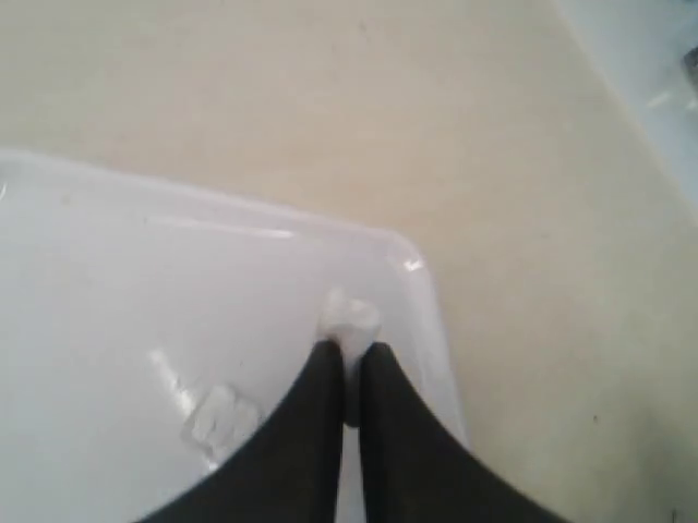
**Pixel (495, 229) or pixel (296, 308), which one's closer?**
pixel (296, 308)

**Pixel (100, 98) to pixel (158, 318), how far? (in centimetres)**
approx. 12.2 centimeters

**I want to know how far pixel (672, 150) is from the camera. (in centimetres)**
approx. 77.3 centimeters

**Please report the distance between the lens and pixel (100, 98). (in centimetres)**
approx. 27.8 centimeters

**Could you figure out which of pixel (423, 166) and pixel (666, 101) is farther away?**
pixel (666, 101)

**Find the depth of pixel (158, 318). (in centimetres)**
approx. 23.9 centimeters

